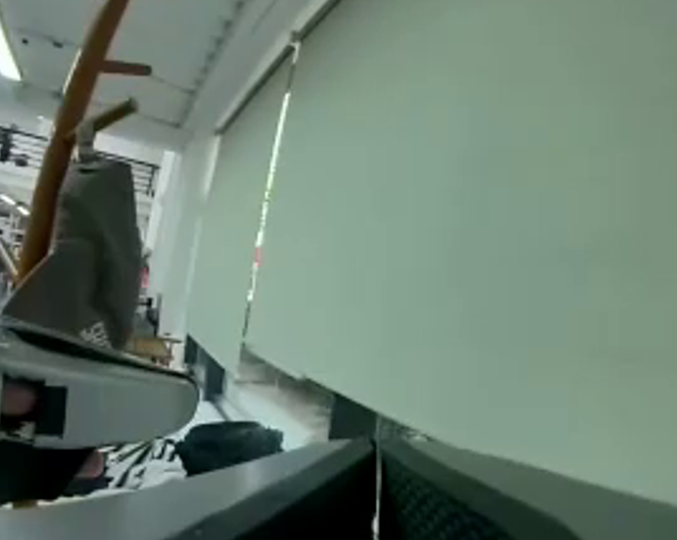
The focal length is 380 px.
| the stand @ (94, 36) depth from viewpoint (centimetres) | 38.5 |
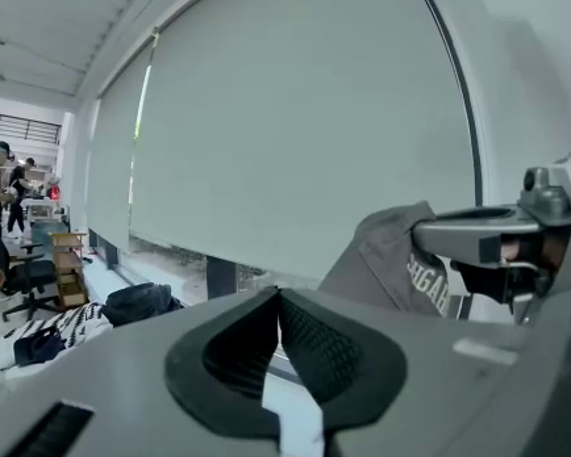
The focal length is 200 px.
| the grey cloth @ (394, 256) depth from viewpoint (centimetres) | 17.2 |
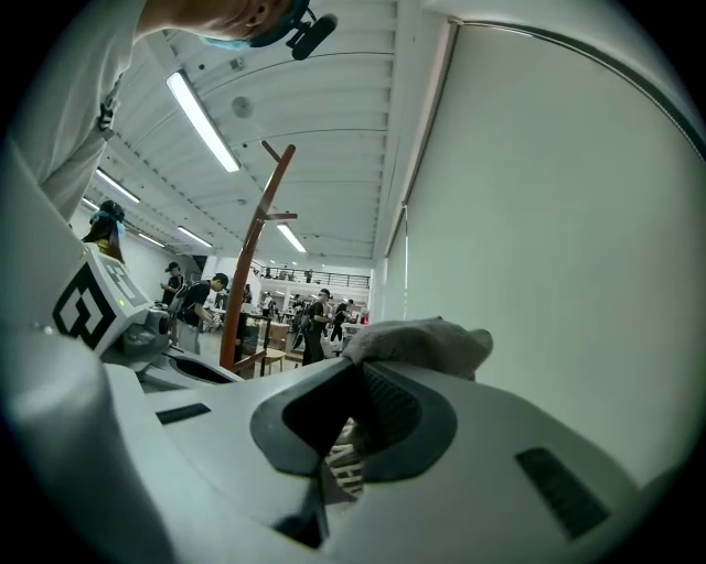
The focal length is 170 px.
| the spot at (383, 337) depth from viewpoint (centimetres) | 10.6 |
